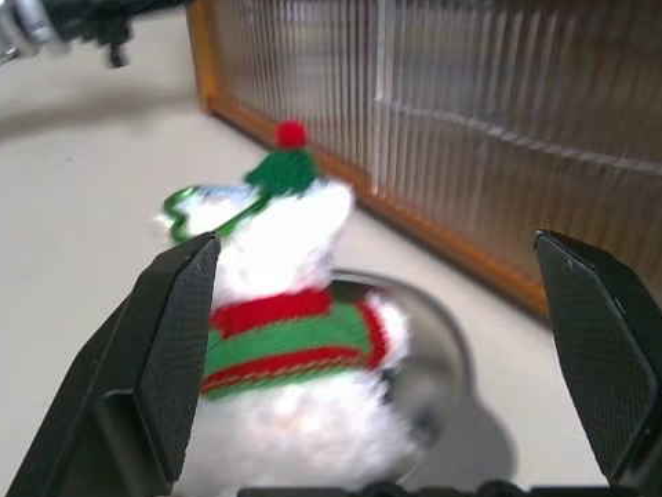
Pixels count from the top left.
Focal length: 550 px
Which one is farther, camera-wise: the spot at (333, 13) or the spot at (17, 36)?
The spot at (17, 36).
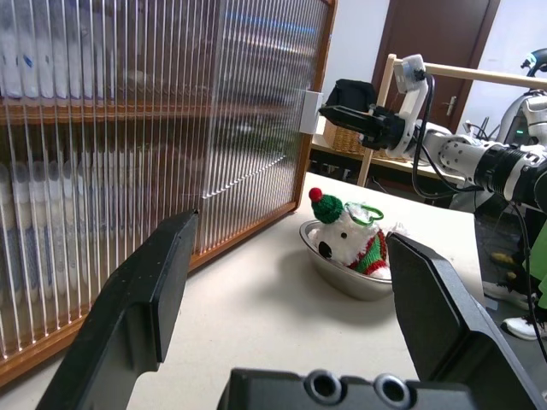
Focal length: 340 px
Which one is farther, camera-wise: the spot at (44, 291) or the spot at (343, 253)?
The spot at (343, 253).
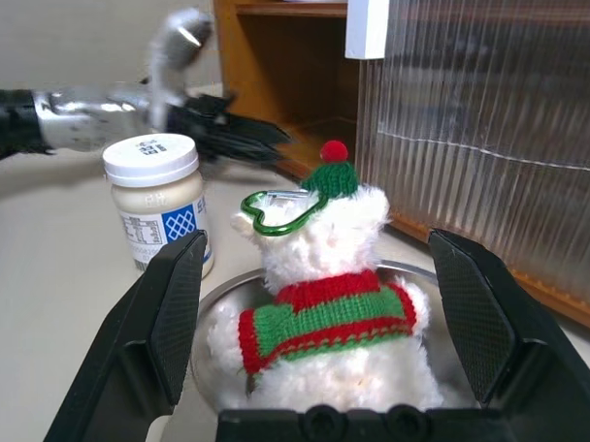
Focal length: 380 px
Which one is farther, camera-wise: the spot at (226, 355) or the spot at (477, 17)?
The spot at (477, 17).
